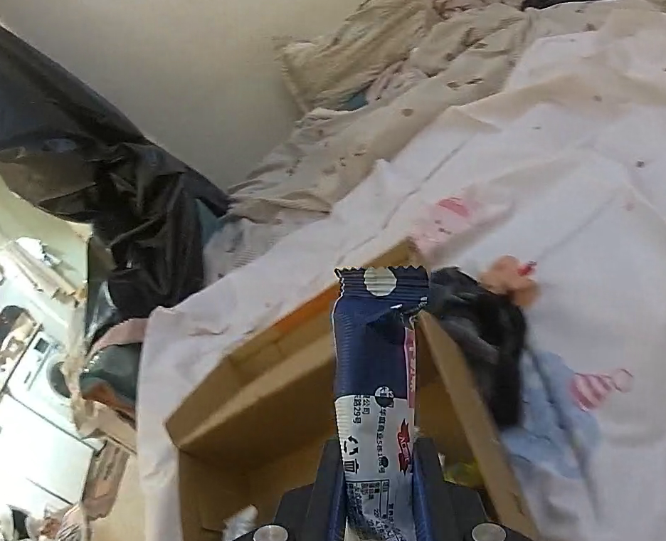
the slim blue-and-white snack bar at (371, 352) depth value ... 11.0 centimeters
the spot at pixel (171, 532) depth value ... 49.2 centimeters
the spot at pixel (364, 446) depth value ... 10.0 centimeters
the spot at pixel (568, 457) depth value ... 27.6 centimeters
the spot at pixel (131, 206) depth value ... 106.3 centimeters
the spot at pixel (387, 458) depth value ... 10.0 centimeters
